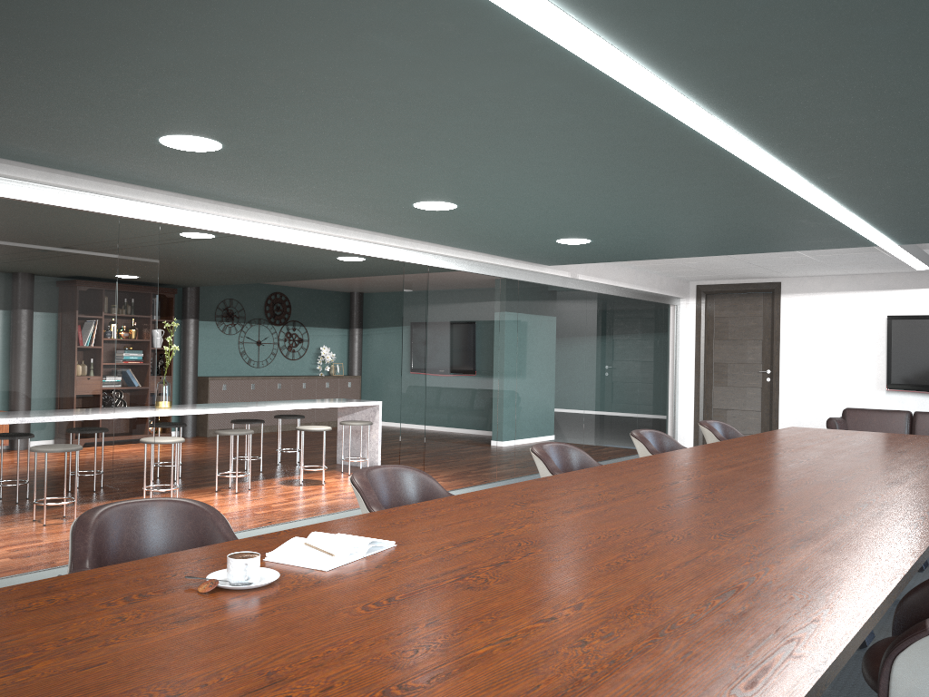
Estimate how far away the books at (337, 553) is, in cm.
191.4
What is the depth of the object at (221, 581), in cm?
161.1
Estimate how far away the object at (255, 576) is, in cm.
165.0
